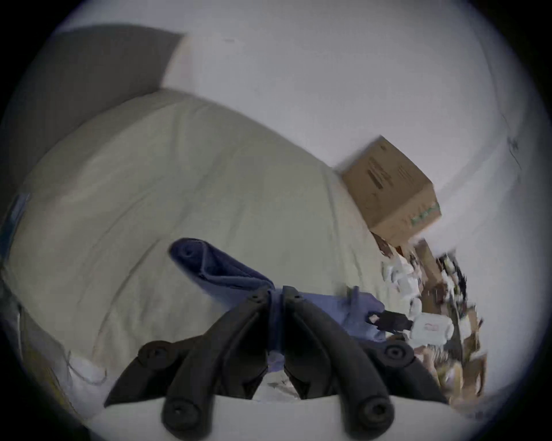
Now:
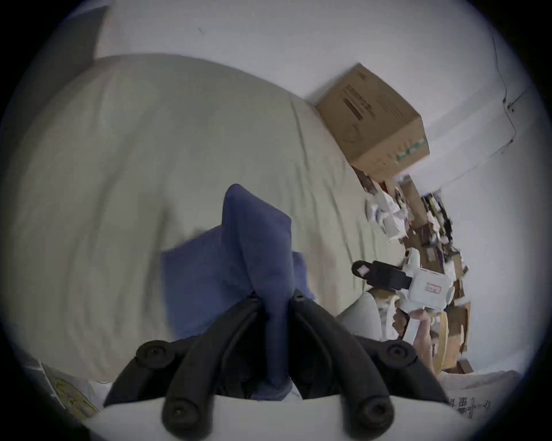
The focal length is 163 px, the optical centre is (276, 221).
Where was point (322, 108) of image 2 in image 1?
[348, 178]
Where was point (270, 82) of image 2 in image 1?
[306, 151]
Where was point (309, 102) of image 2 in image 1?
[337, 172]
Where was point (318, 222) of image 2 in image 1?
[343, 276]
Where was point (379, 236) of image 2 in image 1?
[394, 294]
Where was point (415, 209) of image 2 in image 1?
[429, 270]
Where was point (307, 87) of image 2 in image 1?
[336, 157]
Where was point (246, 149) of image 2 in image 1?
[292, 211]
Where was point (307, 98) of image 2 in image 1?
[335, 168]
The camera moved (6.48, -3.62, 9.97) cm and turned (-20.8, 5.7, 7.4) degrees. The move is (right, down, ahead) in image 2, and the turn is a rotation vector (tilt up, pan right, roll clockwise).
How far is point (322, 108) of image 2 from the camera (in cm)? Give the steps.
Match in image 1: (348, 178)
Lens distortion: too large to triangulate
Estimated depth ≈ 93.6 cm
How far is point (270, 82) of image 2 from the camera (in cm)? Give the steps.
Match in image 1: (306, 151)
Lens distortion: too large to triangulate
Estimated depth ≈ 76.2 cm
